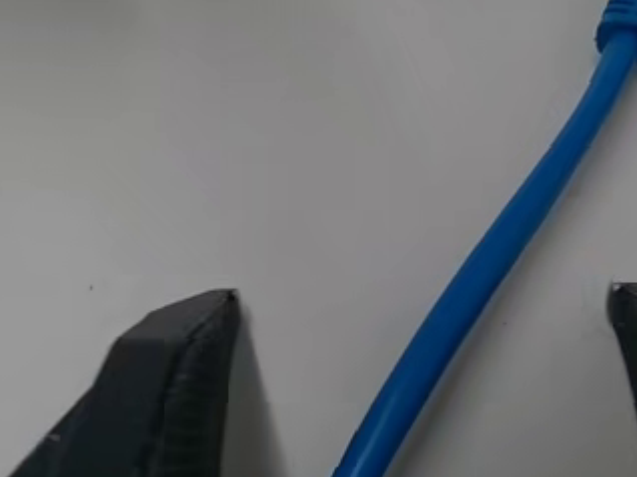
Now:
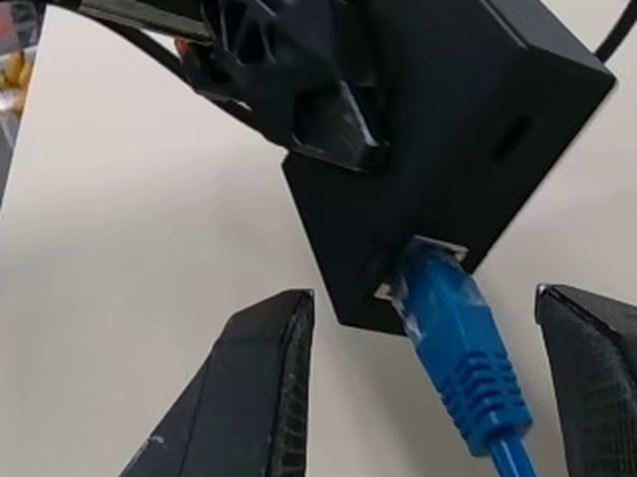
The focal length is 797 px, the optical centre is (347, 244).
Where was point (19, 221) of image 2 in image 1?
out of view
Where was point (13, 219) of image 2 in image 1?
out of view
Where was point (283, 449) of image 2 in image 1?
on the gripper
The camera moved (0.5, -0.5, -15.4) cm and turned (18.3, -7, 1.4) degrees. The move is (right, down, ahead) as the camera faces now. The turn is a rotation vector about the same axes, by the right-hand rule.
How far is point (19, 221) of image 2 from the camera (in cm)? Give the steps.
Same point in image 1: out of view, so can't triangulate
Depth ~ 36.7 cm
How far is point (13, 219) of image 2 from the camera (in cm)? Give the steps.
Same point in image 1: out of view, so can't triangulate
Depth ~ 36.9 cm
